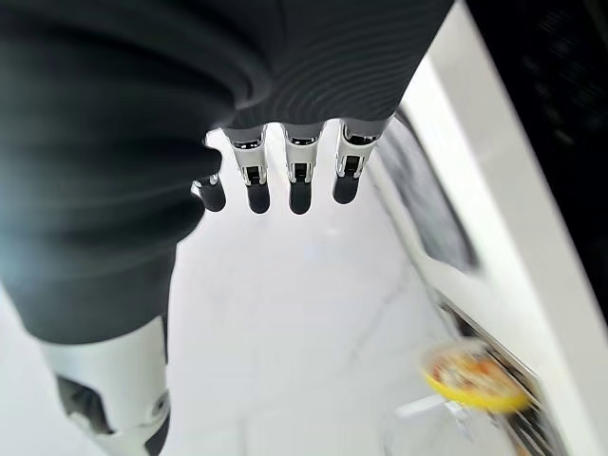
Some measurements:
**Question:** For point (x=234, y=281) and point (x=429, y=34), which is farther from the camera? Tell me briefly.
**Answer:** Point (x=234, y=281) is farther.

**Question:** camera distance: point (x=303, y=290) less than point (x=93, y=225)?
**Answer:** No

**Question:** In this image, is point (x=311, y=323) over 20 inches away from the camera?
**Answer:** Yes

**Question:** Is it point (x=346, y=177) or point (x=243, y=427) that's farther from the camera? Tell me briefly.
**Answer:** Probably point (x=243, y=427).

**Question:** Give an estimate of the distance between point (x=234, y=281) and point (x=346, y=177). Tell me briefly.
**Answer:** About 22.6 inches apart.

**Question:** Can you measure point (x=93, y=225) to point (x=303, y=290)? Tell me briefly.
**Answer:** I'd say 26.4 inches.

